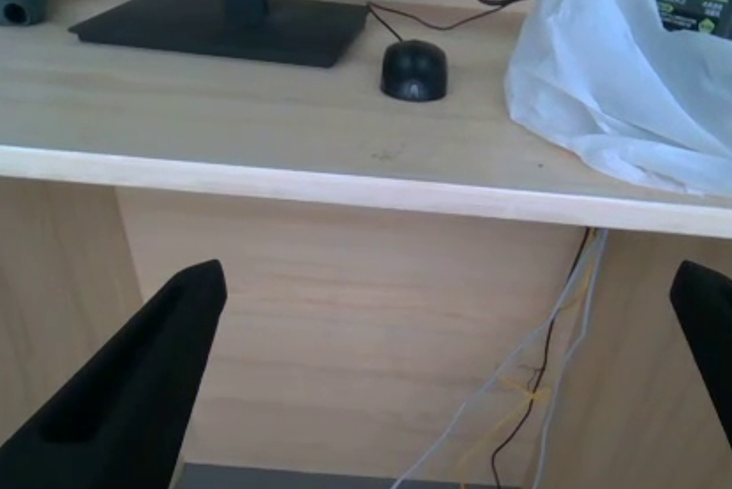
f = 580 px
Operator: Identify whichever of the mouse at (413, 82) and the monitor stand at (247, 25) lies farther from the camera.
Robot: the monitor stand
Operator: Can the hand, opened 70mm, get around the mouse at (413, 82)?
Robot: yes
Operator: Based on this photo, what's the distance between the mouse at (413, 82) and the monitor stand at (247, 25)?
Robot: 19.4cm
